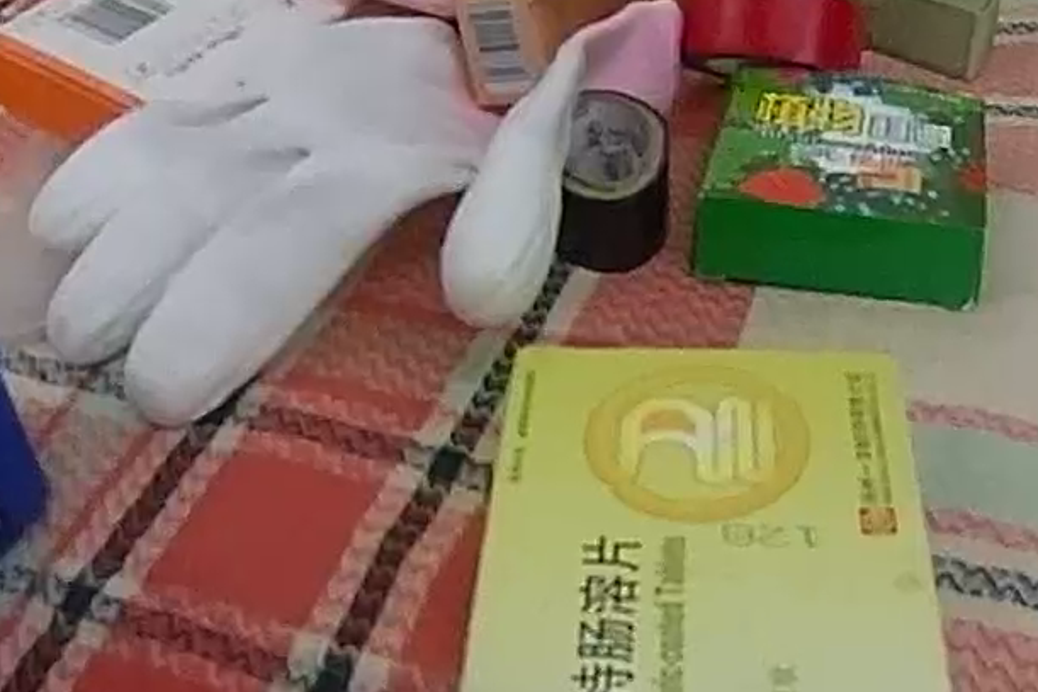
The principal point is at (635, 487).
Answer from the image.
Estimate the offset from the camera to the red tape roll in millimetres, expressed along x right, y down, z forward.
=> (19, -99, 298)
